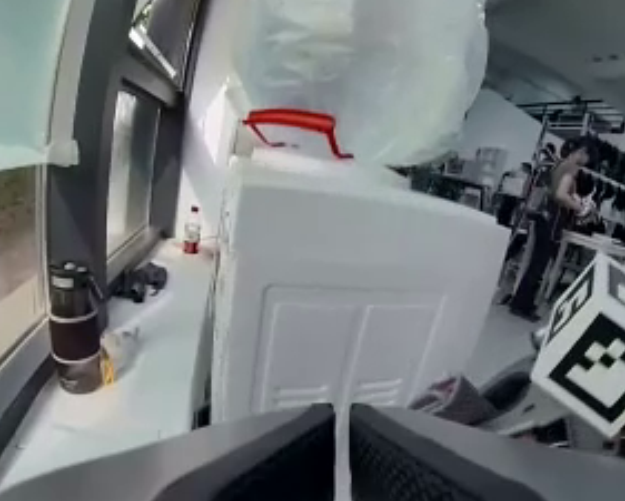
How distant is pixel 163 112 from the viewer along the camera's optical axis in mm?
1419

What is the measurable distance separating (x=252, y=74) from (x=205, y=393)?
68.7 centimetres

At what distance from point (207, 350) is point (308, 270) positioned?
28.58 inches

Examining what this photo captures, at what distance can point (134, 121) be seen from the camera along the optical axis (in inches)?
52.85

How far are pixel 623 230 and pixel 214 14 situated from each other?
4.575 m

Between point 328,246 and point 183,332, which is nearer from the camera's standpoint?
point 328,246

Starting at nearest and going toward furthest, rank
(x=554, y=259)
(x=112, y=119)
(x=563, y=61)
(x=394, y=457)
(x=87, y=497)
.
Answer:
1. (x=87, y=497)
2. (x=394, y=457)
3. (x=112, y=119)
4. (x=554, y=259)
5. (x=563, y=61)

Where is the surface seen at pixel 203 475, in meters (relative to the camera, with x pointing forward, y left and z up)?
(0.067, 0.025, -0.051)

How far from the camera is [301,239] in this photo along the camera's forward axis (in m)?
0.251

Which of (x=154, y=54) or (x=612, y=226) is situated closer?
(x=154, y=54)

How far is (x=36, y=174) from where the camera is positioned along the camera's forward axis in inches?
23.93

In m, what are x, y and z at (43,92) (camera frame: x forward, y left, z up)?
(0.555, 0.559, 0.316)

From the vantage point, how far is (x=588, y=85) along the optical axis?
3197mm

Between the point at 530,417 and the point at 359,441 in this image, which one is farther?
the point at 530,417

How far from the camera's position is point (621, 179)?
9.790 ft

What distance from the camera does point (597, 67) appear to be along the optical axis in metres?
2.846

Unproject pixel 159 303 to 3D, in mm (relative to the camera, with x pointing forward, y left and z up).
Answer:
(977, 465, -163)

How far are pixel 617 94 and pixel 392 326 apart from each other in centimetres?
521.0

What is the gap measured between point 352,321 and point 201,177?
1.454 metres

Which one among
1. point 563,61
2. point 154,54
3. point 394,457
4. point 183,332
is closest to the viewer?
point 394,457

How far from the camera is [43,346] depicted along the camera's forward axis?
59.3 cm

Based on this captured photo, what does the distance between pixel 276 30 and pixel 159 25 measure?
1.493m

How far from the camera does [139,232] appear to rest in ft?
4.733
